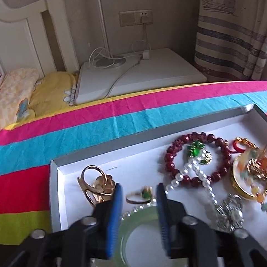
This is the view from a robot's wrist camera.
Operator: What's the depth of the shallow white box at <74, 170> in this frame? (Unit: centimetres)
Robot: 18.6 centimetres
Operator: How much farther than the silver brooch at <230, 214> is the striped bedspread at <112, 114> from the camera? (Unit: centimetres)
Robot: 13.9 centimetres
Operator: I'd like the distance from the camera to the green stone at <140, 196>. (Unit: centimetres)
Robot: 16.5 centimetres
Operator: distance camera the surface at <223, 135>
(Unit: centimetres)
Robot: 20.7 centimetres
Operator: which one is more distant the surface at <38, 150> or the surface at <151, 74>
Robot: the surface at <151, 74>
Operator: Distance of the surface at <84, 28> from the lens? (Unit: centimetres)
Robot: 74.4 centimetres
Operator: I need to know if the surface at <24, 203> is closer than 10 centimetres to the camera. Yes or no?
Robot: no
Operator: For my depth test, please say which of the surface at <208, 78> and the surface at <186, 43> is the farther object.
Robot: the surface at <186, 43>
